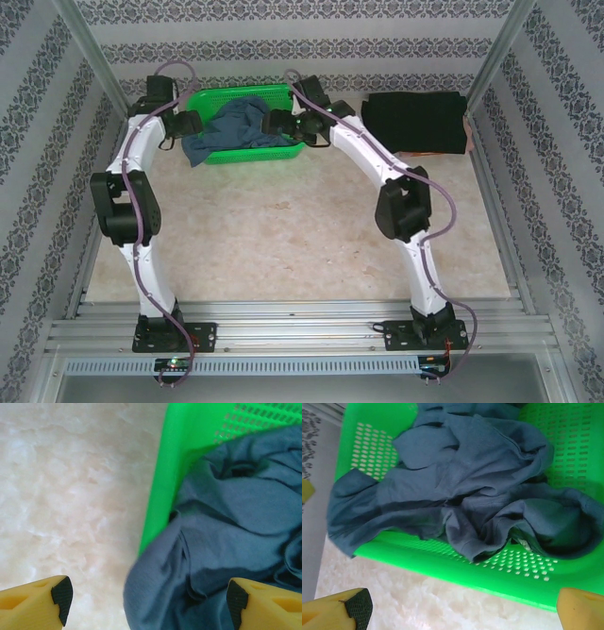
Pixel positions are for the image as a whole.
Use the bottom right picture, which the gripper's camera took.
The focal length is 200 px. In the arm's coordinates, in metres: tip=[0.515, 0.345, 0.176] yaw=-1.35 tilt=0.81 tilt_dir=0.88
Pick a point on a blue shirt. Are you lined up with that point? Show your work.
Blue shirt: pixel (468, 485)
Spot straight below the gripper: (509, 582)
Offset right in the image ~ -0.058 m
Offset up in the image ~ 0.097 m
Image right, in the arm's axes = (cos(yaw), sin(yaw)) = (cos(-1.35), sin(-1.35)) = (0.219, -0.976)
Image up, in the arm's axes = (-sin(yaw), cos(yaw)) = (0.976, 0.219)
Move = offset right * image right + offset up * image up = -0.058 * (0.219, -0.976) + 0.097 * (0.976, 0.219) = (0.082, 0.078) m
New position = tip + move = (0.515, 0.345) + (0.082, 0.078) = (0.597, 0.423) m
Distance to move = sqrt(0.082**2 + 0.078**2) = 0.113 m
Lined up (within 0.02 m)? 0.113 >= 0.02, so no
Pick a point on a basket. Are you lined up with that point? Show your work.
Basket: pixel (584, 455)
Spot straight below the gripper: (509, 582)
Offset right in the image ~ 0.056 m
Offset up in the image ~ 0.125 m
Image right, in the arm's axes = (cos(yaw), sin(yaw)) = (cos(-1.35), sin(-1.35)) = (0.219, -0.976)
Image up, in the arm's axes = (-sin(yaw), cos(yaw)) = (0.976, 0.219)
Move = offset right * image right + offset up * image up = 0.056 * (0.219, -0.976) + 0.125 * (0.976, 0.219) = (0.134, -0.027) m
New position = tip + move = (0.515, 0.345) + (0.134, -0.027) = (0.649, 0.318) m
Distance to move = sqrt(0.134**2 + (-0.027)**2) = 0.137 m
Lined up (within 0.02 m)? 0.137 >= 0.02, so no
